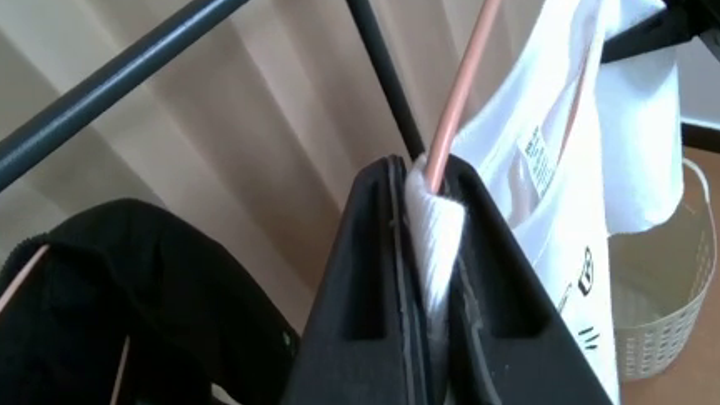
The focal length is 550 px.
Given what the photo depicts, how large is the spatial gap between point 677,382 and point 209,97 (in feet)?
3.821

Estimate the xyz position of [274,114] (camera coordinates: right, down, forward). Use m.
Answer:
(-0.112, -0.116, 0.705)

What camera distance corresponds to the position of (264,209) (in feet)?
2.513

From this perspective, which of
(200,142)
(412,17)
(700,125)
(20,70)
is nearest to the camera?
(20,70)

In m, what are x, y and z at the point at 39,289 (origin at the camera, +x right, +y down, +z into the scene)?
(-0.234, 0.063, 0.395)

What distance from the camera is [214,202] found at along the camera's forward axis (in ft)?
2.219

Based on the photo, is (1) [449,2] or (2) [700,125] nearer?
(1) [449,2]

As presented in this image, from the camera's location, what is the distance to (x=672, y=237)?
1147 millimetres

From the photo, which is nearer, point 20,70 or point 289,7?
point 20,70

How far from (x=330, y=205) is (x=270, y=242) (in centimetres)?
12.1

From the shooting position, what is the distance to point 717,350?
1.180m

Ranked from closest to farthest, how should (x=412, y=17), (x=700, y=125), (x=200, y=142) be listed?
(x=200, y=142) < (x=412, y=17) < (x=700, y=125)

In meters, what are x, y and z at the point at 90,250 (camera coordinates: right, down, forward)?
(-0.203, 0.036, 0.409)

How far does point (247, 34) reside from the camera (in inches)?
24.72

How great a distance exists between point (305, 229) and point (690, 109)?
3.873 ft

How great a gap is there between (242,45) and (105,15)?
17.7cm

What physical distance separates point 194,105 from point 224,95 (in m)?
0.039

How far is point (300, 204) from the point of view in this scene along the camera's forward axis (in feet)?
2.699

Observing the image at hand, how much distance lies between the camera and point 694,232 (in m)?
1.080

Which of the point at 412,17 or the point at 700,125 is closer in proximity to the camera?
the point at 412,17

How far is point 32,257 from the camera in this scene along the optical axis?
39.5 cm

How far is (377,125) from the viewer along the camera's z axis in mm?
885

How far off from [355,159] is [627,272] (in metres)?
0.837
